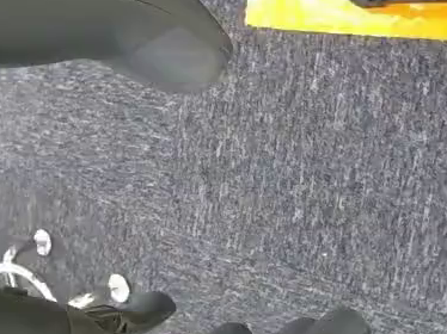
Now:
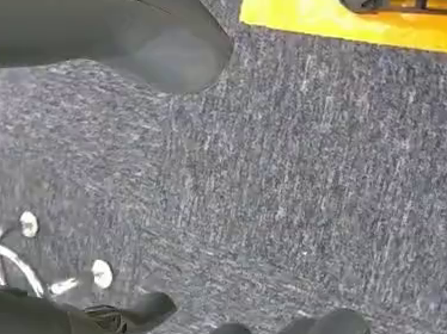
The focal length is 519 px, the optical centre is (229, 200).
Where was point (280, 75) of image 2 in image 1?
[289, 76]
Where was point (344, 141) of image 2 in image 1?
[359, 137]
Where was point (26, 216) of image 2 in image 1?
[40, 234]
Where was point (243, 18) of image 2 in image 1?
[248, 21]
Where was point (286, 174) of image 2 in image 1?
[301, 175]
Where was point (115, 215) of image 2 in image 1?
[129, 227]
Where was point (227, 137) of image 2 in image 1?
[239, 142]
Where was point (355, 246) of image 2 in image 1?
[377, 244]
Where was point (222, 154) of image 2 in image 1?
[235, 159]
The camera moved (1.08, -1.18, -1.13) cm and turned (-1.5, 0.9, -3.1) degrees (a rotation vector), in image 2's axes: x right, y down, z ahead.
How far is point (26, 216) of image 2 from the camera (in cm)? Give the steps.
In image 1: (40, 234)
Lens distortion: small
With the camera's turn undone = (40, 234) rotated by (1.5, -0.9, 3.1) degrees = (30, 210)
Parallax in y = 210 - 216 = -6 px, too small to triangulate
Depth ≈ 105.9 cm
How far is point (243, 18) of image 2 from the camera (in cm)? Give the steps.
In image 1: (248, 21)
Lens distortion: small
With the camera's turn undone = (248, 21) rotated by (1.5, -0.9, 3.1) degrees = (250, 7)
Parallax in y = 7 - 18 = -11 px
Pixels from centre = 7 - 200 = -193 px
Depth = (focal length · move down - pixels from centre · move ahead) / parallax = (519 · (-1.18) - (-193) · (-1.13)) / (-11) = (-612.42 - 218.09) / (-11) = -830.51 / (-11) = 75.5 cm
